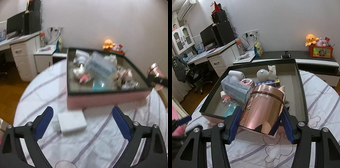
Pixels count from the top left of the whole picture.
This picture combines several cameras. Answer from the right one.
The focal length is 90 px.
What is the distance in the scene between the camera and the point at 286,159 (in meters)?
0.121

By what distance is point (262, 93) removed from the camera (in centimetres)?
9.8

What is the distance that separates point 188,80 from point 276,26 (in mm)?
1972

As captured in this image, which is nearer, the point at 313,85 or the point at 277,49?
the point at 313,85

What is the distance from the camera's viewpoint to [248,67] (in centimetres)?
35.0

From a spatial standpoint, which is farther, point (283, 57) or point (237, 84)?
point (283, 57)

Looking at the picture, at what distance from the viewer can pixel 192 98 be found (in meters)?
1.688

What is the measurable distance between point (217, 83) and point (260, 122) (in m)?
0.269

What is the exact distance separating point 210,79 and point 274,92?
6.991ft

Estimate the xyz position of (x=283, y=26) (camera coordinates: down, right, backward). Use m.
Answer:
(-0.804, 0.373, -0.996)

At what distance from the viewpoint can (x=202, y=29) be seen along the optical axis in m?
1.444

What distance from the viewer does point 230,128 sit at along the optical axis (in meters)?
0.069

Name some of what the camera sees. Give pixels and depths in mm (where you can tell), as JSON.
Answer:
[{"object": "clear plastic case", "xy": [236, 89]}, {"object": "white plush toy", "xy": [266, 74], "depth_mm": 284}, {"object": "desk", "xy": [215, 57], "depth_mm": 1099}, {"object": "rose-gold canister", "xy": [265, 109], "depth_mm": 88}, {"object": "dark-rimmed box", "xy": [302, 91], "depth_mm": 180}]

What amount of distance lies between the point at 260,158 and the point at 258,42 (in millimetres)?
1432

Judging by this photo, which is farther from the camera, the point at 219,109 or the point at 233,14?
the point at 233,14

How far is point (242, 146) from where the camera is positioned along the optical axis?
169 mm

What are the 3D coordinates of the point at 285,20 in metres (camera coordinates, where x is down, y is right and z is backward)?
(-0.880, 0.390, -0.915)

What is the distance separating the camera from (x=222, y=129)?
0.068 metres
